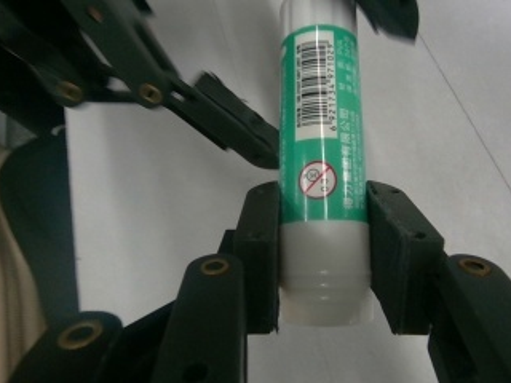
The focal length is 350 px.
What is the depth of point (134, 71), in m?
0.098
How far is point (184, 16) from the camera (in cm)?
20.7
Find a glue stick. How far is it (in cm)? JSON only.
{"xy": [326, 299], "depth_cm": 7.4}
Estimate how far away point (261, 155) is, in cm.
12.5
